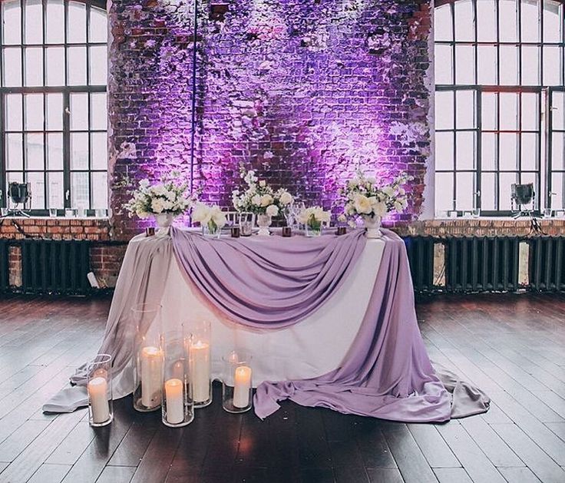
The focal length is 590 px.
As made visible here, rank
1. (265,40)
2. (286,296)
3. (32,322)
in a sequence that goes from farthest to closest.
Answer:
1. (265,40)
2. (32,322)
3. (286,296)

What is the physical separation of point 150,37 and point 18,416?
15.0ft

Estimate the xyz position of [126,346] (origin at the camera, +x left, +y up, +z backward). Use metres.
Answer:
(0.99, -0.67, -3.75)

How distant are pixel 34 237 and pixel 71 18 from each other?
106 inches

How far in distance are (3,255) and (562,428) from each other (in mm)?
5998

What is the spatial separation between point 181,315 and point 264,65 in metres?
3.62

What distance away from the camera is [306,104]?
21.2ft

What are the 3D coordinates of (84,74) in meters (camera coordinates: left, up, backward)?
(2.40, 2.03, -7.20)

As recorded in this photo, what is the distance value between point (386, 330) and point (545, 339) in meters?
1.94

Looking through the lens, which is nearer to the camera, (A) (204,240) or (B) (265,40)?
(A) (204,240)

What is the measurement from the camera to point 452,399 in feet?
11.4

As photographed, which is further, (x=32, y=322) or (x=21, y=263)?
(x=21, y=263)

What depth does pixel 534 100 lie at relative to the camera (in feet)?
23.9

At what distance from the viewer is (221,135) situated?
21.4 ft

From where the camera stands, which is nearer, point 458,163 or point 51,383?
point 51,383

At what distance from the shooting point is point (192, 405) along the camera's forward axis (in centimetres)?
320

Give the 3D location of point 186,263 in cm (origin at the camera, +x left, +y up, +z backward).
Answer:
(60, -14, -373)

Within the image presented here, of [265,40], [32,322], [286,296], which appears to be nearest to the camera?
[286,296]

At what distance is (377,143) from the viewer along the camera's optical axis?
653cm

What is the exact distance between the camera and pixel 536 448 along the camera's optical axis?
9.36ft

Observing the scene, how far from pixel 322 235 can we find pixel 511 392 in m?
1.53

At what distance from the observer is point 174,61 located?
6.50m

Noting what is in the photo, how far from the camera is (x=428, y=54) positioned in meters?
6.57
